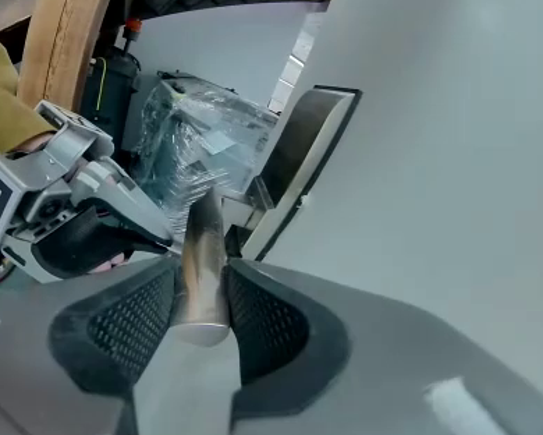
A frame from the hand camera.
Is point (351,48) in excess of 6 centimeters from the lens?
Yes.

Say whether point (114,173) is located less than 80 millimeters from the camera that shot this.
No.

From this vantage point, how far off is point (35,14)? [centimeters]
11.3

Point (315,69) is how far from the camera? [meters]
0.184

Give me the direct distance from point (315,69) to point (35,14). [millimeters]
579

